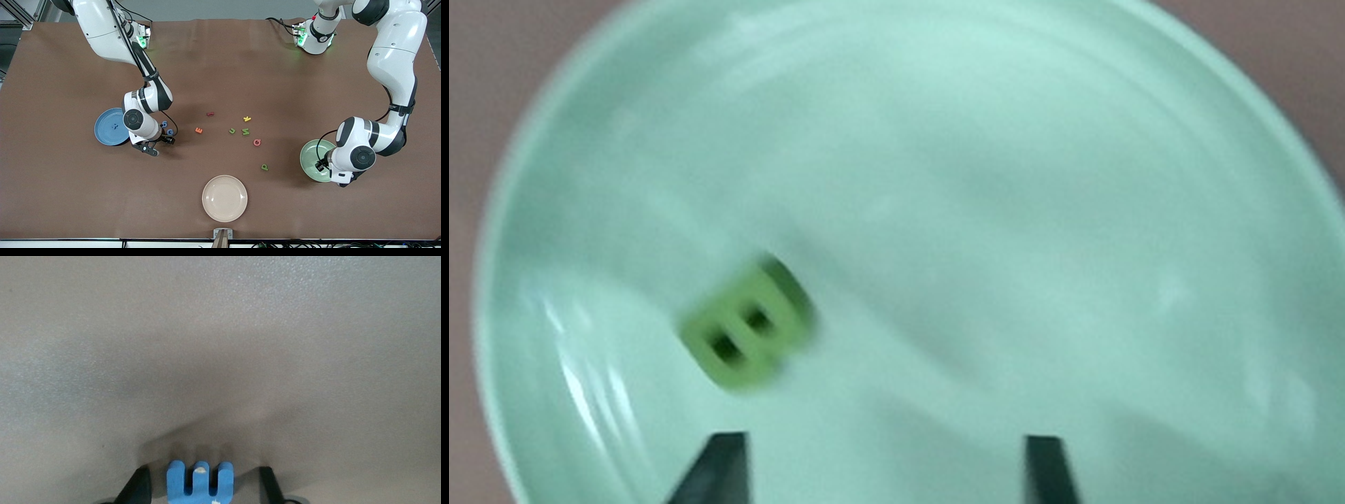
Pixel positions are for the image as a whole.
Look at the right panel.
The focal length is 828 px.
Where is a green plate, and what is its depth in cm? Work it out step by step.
Location: (1098, 228)
Edge pixels: (485, 413), (1341, 202)
Span in the image = √((1341 - 485)² + (413 - 202)²) = 882 px
True span ≈ 19.5 cm
Depth = focal length · true span / span in the image = 828 · 19.5 / 882 = 18.3 cm
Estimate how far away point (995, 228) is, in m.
0.186
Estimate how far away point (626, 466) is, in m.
0.214
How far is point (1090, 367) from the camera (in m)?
0.188
